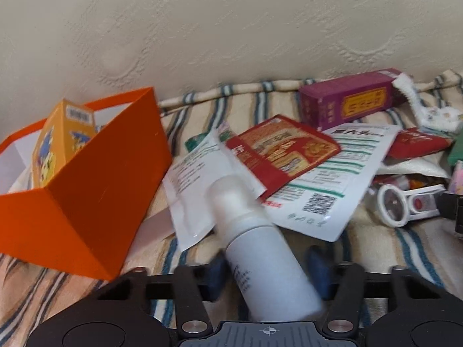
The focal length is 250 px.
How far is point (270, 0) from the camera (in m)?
0.265
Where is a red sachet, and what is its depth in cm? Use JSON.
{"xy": [284, 149], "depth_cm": 22.5}
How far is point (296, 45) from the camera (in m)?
0.306
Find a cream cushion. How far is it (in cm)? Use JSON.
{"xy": [257, 29], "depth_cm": 29.2}
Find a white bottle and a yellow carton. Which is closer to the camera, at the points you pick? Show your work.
White bottle: at (257, 252), depth ≈ 11.8 cm
Yellow carton: at (61, 142), depth ≈ 14.3 cm
Comparison: 11.8 < 14.3
Closer: white bottle
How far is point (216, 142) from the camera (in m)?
0.244
